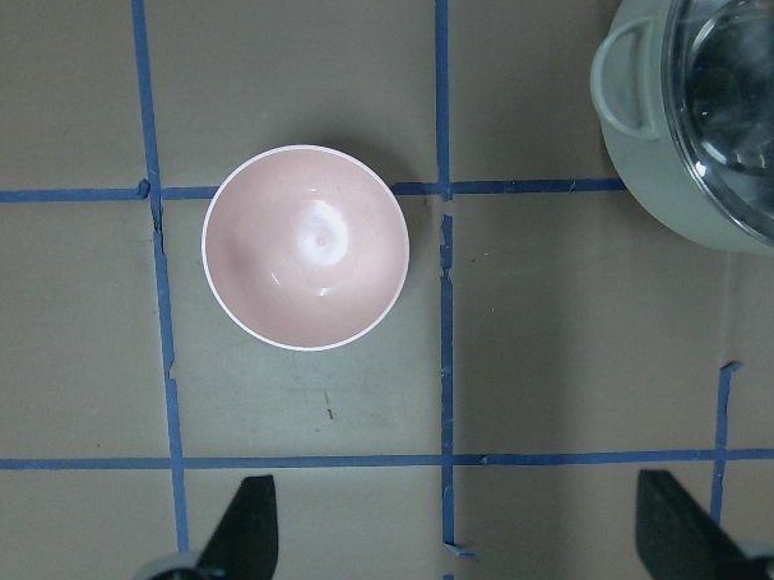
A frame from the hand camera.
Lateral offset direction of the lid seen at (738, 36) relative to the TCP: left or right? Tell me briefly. The answer is right.
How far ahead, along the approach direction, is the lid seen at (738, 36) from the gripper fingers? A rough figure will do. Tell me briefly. Approx. 29 centimetres.
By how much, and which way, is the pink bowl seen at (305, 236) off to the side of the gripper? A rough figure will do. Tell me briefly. My estimate is 10 centimetres left.
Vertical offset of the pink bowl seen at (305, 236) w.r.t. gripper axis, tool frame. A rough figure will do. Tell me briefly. Nudge it 5 centimetres up.
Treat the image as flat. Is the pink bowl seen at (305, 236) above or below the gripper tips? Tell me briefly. In the image, the pink bowl seen at (305, 236) is above the gripper tips.
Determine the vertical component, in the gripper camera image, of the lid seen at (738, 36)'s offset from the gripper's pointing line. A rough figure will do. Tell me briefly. A correction of 20 centimetres up.
